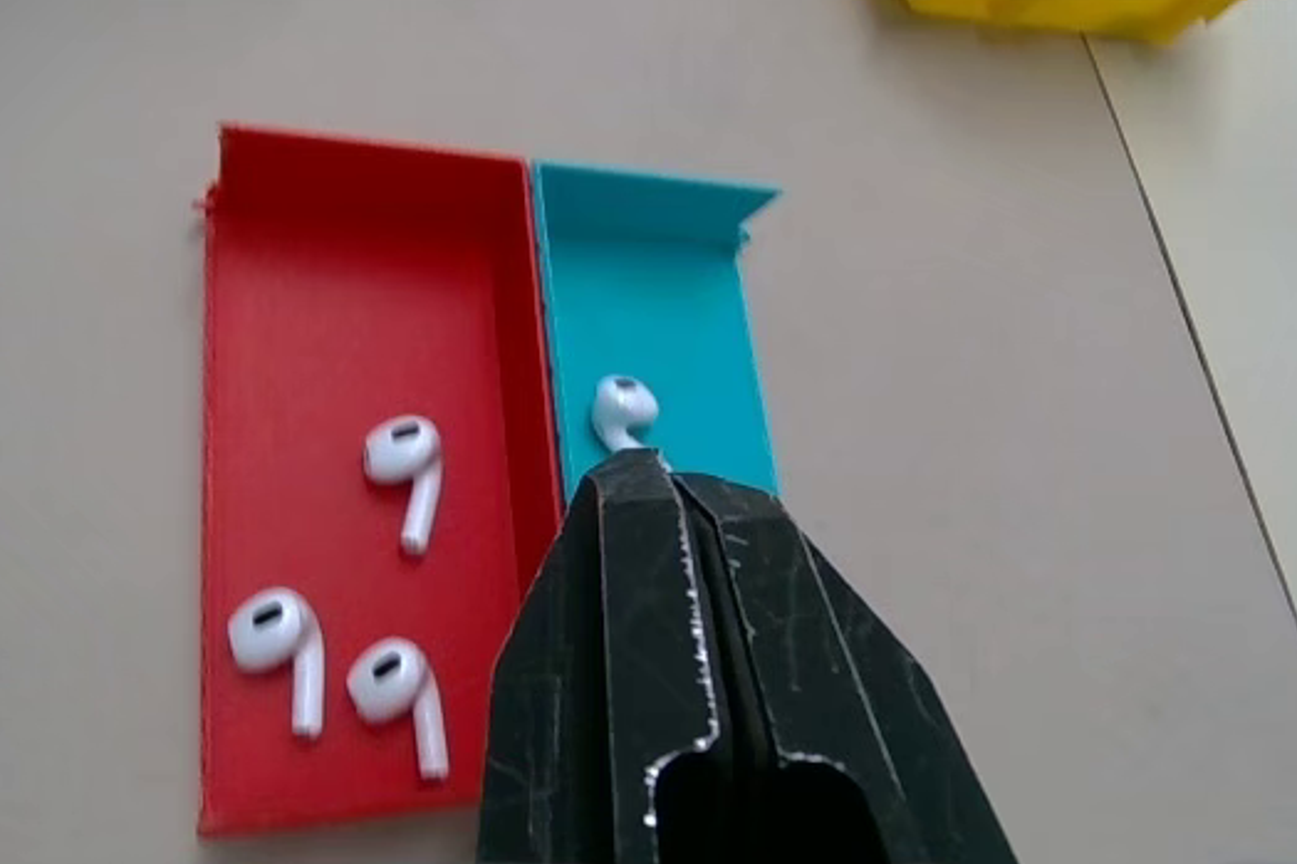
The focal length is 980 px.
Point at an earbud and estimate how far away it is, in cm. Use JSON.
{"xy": [392, 682], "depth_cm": 20.5}
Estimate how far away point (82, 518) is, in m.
0.207
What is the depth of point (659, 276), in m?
0.279
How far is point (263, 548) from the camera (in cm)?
21.5
